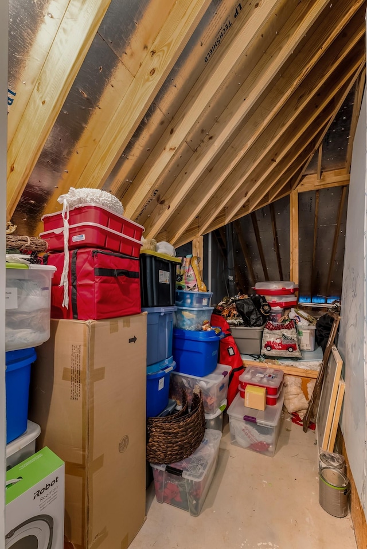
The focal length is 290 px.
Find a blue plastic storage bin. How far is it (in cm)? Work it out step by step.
Position in the image: (18, 391)
Opposite edges: (11, 441), (21, 349)
Apparent size = sqrt((21 - 11)**2 + (441 - 349)**2) = 93 px
Real size ~ 35.9 cm
Depth = focal length * real size / apparent size = 290 * 35.9 / 93 = 111.9 cm
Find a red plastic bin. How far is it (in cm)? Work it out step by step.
Position in the image: (94, 218)
Opposite edges: (43, 215), (143, 227)
Apparent size = sqrt((143 - 43)**2 + (227 - 215)**2) = 101 px
Real size ~ 48.9 cm
Depth = focal length * real size / apparent size = 290 * 48.9 / 101 = 140.4 cm
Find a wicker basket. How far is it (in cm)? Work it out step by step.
Position in the image: (176, 432)
Opposite edges: (150, 462), (203, 403)
Apparent size = sqrt((203 - 150)**2 + (462 - 403)**2) = 79 px
Real size ~ 44.8 cm
Depth = focal length * real size / apparent size = 290 * 44.8 / 79 = 164.5 cm
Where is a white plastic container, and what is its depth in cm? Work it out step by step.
Position in the image: (27, 305)
Opposite edges: (23, 348), (31, 265)
Apparent size = sqrt((31 - 23)**2 + (348 - 265)**2) = 83 px
Real size ~ 31.9 cm
Depth = focal length * real size / apparent size = 290 * 31.9 / 83 = 111.5 cm
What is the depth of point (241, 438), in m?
2.18
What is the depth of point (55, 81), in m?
1.26
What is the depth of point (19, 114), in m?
1.36
